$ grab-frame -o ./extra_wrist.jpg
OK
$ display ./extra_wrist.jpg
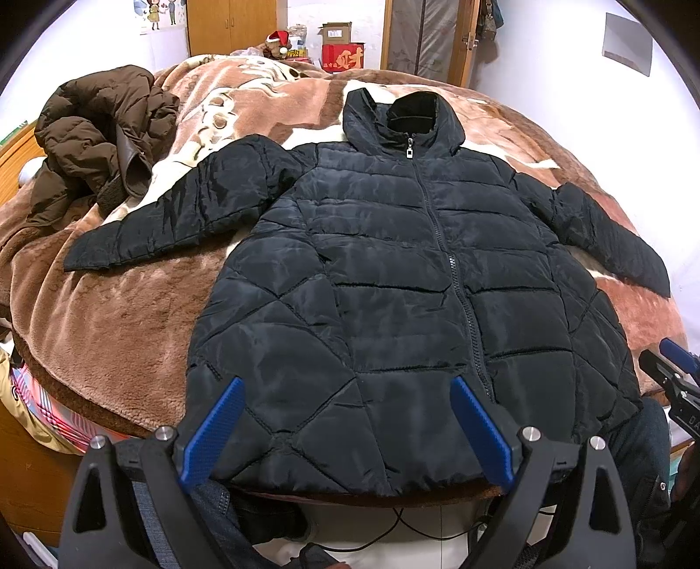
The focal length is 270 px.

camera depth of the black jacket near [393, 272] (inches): 10.7
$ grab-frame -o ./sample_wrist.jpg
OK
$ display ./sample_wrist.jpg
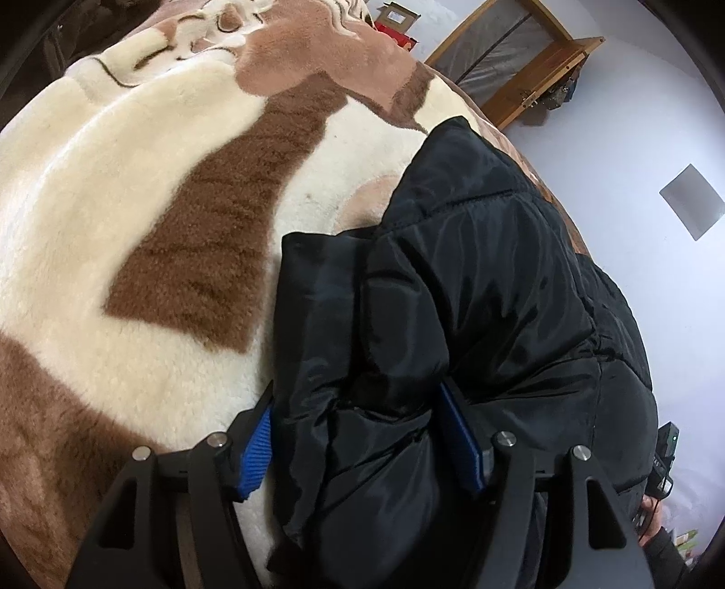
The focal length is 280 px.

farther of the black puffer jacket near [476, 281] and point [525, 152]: point [525, 152]
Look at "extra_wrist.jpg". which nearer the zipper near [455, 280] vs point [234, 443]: point [234, 443]
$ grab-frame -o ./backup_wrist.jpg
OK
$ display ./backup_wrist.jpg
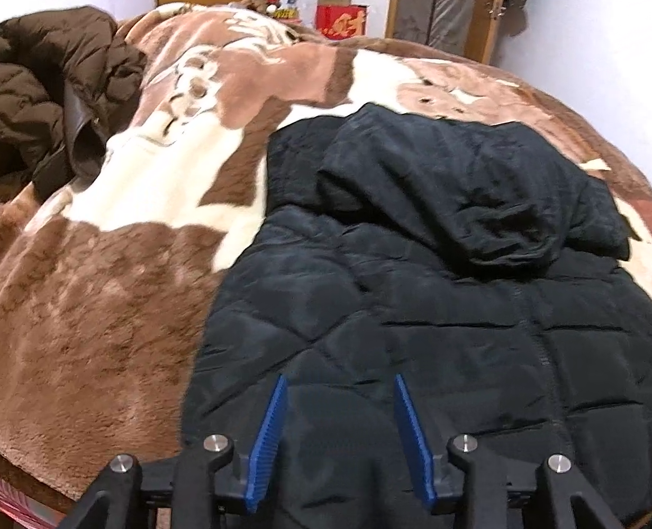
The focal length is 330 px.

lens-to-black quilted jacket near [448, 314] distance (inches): 9.2
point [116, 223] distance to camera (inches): 13.7
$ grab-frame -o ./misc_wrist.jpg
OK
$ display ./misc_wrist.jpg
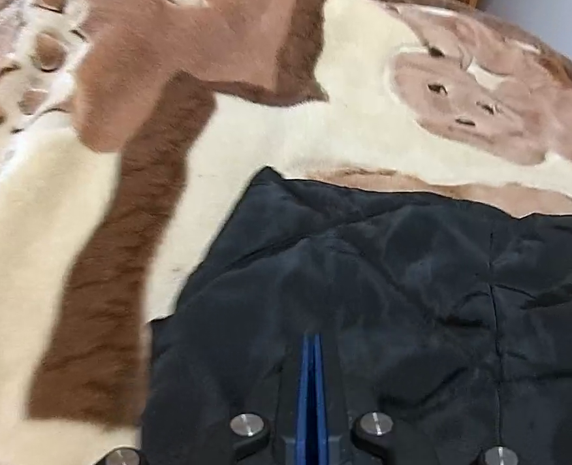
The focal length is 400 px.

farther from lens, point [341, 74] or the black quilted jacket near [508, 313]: point [341, 74]
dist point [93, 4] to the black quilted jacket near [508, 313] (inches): 19.2
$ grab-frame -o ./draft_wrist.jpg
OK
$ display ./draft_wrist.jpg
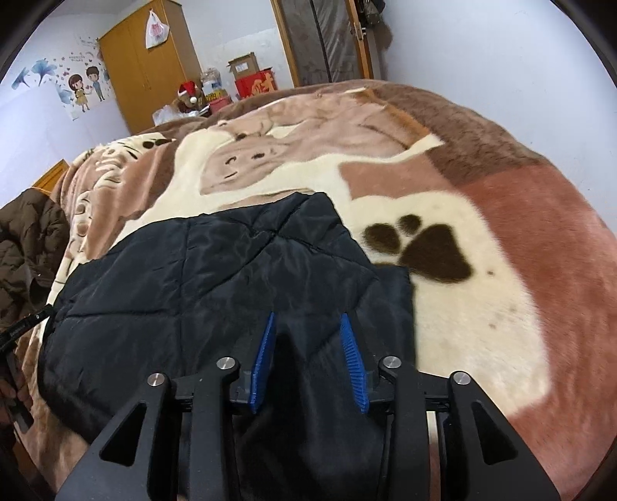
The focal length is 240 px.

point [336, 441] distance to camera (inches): 3.1
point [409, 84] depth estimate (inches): 60.6
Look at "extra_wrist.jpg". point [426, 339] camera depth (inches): 9.1
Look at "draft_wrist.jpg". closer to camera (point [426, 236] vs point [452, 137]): point [426, 236]
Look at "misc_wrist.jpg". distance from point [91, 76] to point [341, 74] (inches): 11.9
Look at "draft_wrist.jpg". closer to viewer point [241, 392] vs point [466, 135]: point [241, 392]
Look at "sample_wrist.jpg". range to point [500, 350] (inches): 4.3
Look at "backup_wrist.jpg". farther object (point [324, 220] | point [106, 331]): point [324, 220]
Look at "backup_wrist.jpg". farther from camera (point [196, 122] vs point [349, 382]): point [196, 122]
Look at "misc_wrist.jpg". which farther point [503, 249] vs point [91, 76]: point [91, 76]
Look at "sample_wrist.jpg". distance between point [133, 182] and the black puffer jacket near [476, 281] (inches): 6.8
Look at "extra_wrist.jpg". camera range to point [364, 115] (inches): 18.0
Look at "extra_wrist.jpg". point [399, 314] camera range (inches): 9.6
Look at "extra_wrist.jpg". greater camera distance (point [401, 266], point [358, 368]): point [401, 266]
